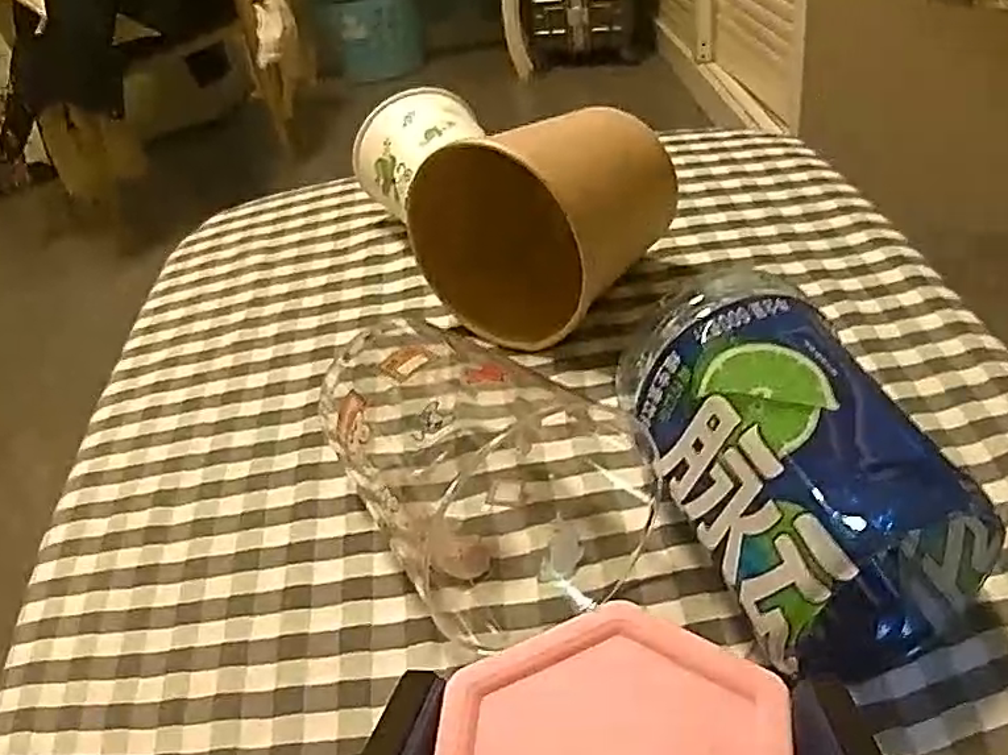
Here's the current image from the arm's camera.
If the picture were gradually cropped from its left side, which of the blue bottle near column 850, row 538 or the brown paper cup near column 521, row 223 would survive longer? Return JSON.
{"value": "the blue bottle"}
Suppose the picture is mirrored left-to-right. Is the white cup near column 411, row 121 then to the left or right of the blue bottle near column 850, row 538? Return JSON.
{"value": "right"}
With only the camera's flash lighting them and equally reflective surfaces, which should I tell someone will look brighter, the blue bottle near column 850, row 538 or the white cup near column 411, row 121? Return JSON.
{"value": "the blue bottle"}
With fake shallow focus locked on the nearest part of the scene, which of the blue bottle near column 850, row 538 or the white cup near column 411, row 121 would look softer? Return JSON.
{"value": "the white cup"}
